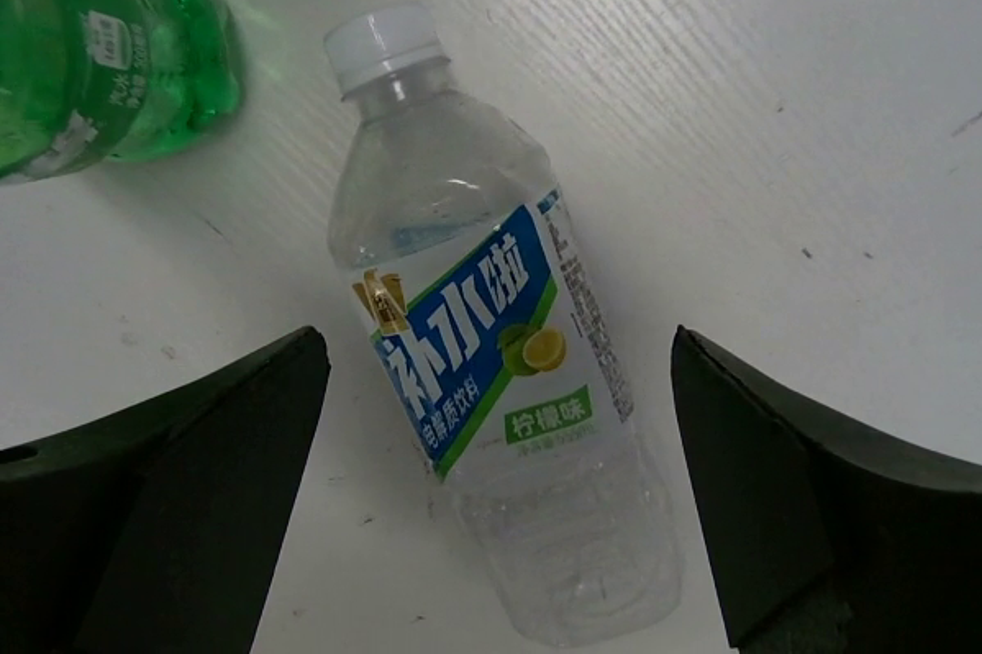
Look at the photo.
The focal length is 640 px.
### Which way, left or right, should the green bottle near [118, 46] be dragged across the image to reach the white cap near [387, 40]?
Right.

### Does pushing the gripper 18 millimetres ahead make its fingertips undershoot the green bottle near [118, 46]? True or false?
True.

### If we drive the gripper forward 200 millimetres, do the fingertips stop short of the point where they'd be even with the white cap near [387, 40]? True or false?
False.

